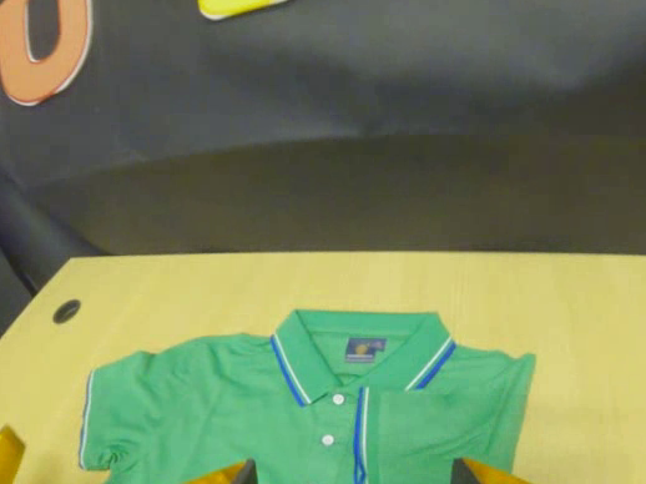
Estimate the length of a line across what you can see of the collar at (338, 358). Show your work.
Actual size ≈ 15.8 cm
Edge pixels: (277, 358), (447, 358)
Size in pixels = 447 - 277 = 170 px
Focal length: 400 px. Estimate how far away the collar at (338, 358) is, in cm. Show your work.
Depth = focal length * actual size / size in pixels = 400 * 15.8 / 170 = 37.2 cm
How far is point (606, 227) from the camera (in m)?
0.40
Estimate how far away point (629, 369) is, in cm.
30.5
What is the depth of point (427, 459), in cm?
28.0
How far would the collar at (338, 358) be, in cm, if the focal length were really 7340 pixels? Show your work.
Depth = focal length * actual size / size in pixels = 7340 * 15.8 / 170 = 682.2 cm
